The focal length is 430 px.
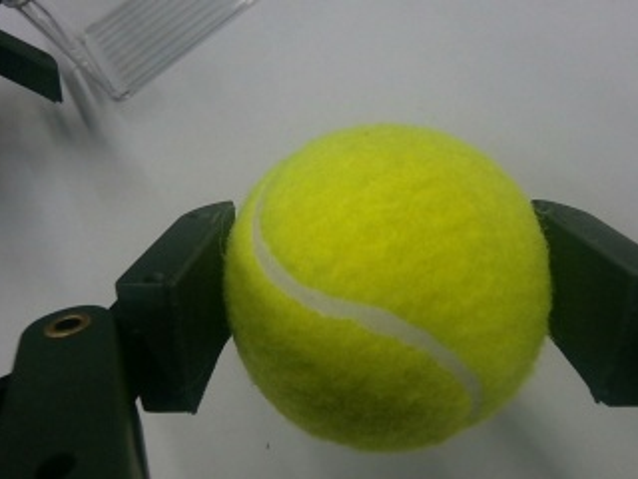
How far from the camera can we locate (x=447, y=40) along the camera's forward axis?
21.9 cm

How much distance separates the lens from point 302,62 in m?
0.247

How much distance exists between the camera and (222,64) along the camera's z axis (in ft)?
0.885

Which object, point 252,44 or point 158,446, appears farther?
point 252,44

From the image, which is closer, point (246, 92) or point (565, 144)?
point (565, 144)

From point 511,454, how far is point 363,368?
9.6 cm

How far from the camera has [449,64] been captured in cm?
21.2

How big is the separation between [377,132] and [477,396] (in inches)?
2.06

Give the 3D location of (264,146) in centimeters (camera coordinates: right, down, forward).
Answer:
(-2.8, -4.8, 22.8)

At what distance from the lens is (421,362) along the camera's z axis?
6.9 cm

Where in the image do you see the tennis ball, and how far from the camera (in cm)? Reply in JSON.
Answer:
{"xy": [381, 286], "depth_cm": 6.9}

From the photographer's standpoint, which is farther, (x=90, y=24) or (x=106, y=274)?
(x=90, y=24)

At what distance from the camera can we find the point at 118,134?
0.274 metres

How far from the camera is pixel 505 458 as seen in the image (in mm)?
133

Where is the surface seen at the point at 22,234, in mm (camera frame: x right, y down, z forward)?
(-173, -3, 264)

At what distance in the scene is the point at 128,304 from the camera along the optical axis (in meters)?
0.071

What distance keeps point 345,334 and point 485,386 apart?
27mm

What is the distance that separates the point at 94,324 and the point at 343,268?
4.1 centimetres
